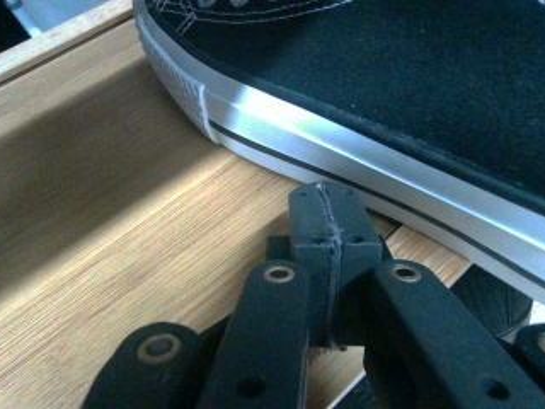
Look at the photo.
At what distance from the camera does the spot at <152, 331> appear? Reply in plain English.
Roughly 6.2 cm from the viewpoint.

Which of the spot at <26, 67> and the spot at <14, 351> is at the greater distance from the camera? Reply in plain English.
The spot at <26, 67> is farther.

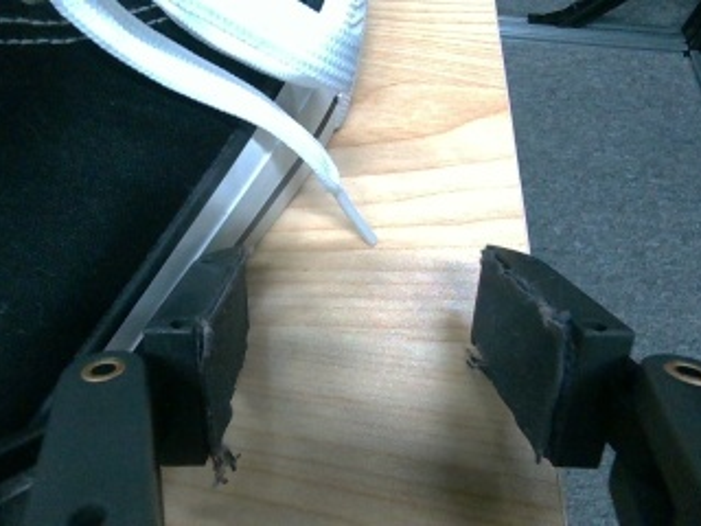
At what distance from the camera does the spot at <62, 112> appear? Reply in plain English.
Roughly 7.0 cm from the viewpoint.

Which of the spot at <224, 165> and the spot at <272, 231> is at the greater distance from the camera? Reply in plain English.
The spot at <272, 231> is farther.

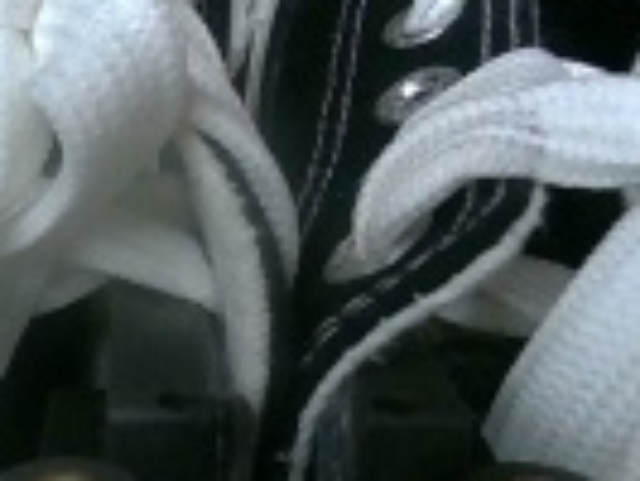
At what distance from the camera does the spot at <512, 444> appear? Reply in plain English.
Roughly 9.3 cm from the viewpoint.

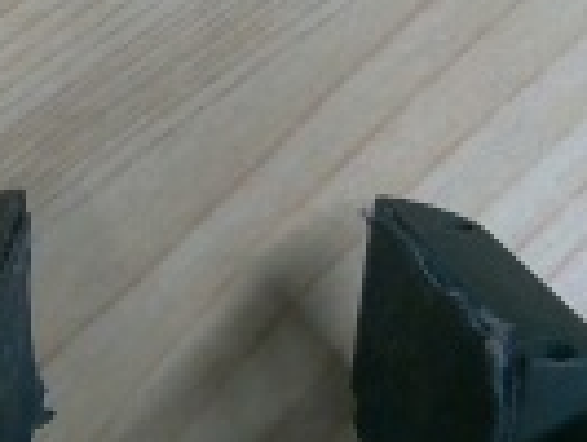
At what distance from the camera does the spot at <196, 15> appear? Reply in plain English.
Roughly 12.9 cm from the viewpoint.

